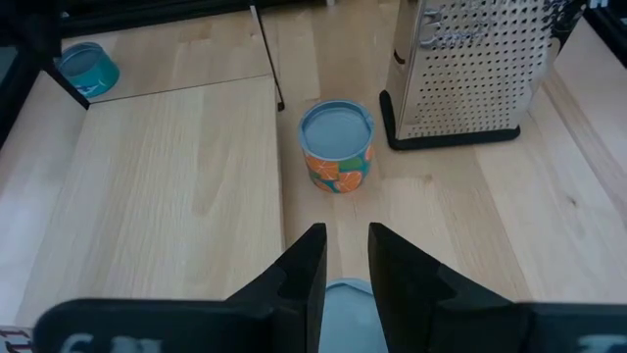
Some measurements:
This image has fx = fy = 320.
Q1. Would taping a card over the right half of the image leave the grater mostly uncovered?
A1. no

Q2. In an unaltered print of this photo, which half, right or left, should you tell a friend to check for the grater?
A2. right

